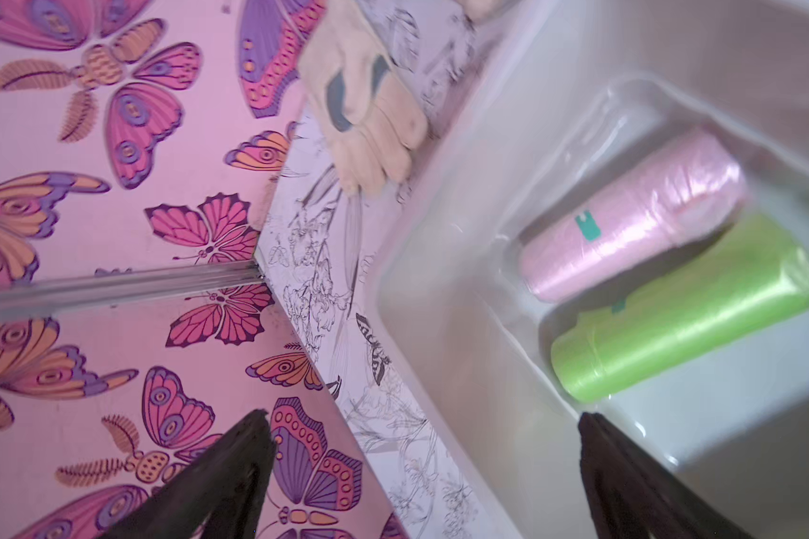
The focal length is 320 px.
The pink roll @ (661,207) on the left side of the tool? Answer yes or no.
no
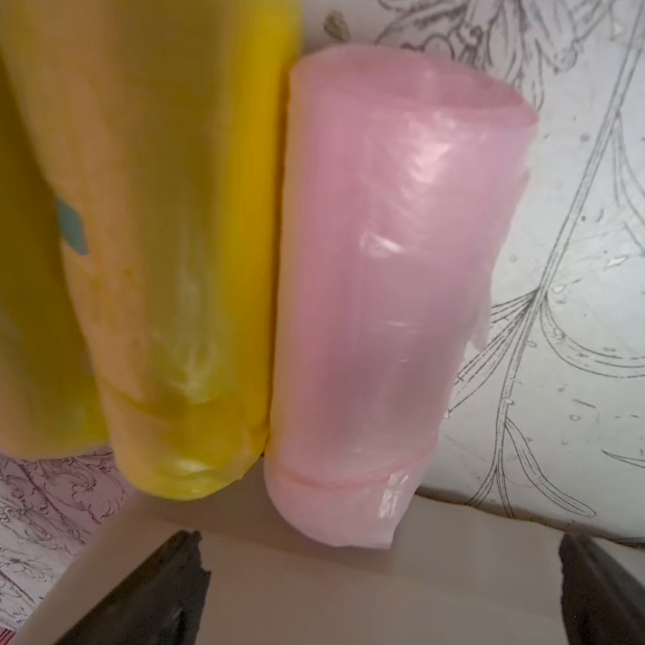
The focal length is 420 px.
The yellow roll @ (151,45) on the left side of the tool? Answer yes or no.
yes
